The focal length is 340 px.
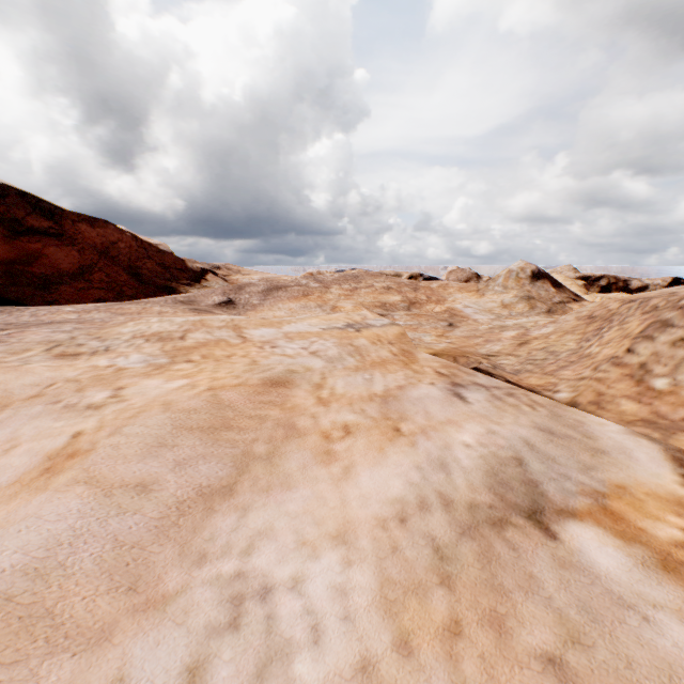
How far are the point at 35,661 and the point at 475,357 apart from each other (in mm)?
8608

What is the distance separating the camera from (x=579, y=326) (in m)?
7.60

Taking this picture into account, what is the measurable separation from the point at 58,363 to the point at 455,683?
592 cm

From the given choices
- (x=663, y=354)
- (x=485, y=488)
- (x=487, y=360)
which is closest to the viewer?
(x=485, y=488)

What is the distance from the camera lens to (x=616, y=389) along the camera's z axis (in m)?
5.00

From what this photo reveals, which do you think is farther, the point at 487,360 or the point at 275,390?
the point at 487,360

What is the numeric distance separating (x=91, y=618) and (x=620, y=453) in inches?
167

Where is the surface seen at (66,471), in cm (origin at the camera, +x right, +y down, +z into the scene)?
(-211, 100, 262)

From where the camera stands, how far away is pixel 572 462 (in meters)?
3.06

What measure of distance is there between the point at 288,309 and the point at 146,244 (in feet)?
64.2

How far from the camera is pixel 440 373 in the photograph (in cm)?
501

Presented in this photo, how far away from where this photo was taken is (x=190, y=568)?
2004mm

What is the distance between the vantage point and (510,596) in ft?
5.97

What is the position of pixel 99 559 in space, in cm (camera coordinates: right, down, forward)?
(-143, 128, 201)

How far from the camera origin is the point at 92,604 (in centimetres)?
179

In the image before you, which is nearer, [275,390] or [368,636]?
[368,636]

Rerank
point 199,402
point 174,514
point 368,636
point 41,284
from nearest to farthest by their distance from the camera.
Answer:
point 368,636, point 174,514, point 199,402, point 41,284

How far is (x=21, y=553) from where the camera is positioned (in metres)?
1.98

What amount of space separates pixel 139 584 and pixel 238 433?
1.51 metres

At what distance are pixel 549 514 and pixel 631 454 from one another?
1.56 meters

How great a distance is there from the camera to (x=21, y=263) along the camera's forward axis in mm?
20812

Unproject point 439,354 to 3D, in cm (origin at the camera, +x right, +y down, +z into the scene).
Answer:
(260, 33, 909)

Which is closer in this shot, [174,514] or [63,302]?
[174,514]
